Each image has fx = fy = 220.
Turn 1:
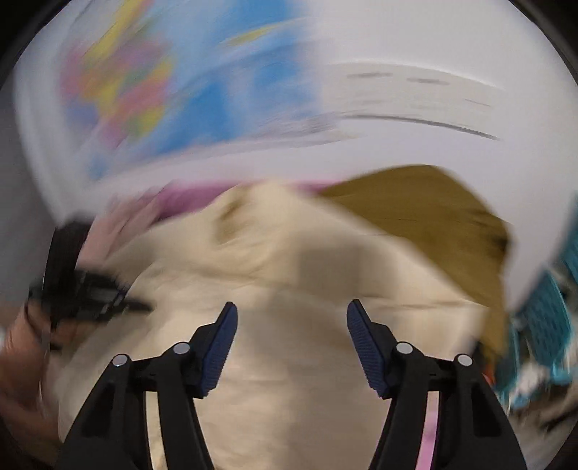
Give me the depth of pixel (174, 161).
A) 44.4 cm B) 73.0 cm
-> A)
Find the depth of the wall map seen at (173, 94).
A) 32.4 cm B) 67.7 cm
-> A)
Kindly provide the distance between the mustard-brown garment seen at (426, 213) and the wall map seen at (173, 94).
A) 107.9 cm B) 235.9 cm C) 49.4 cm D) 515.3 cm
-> C)
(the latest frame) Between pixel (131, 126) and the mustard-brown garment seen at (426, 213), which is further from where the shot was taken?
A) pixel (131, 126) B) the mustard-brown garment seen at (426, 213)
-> A)
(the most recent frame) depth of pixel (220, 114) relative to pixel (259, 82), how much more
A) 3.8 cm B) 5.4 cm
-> B)
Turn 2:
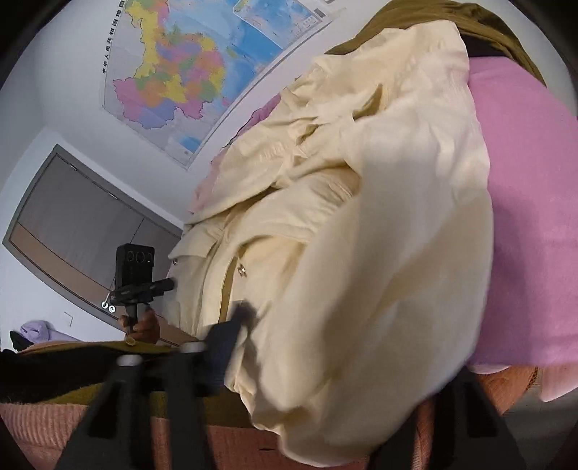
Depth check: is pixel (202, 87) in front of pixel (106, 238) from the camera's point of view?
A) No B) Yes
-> B)
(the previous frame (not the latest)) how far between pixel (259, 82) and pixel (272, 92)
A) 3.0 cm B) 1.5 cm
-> A)
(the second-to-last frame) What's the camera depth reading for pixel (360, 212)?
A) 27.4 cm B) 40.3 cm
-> A)
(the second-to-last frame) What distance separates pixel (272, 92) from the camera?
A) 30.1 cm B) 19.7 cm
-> A)
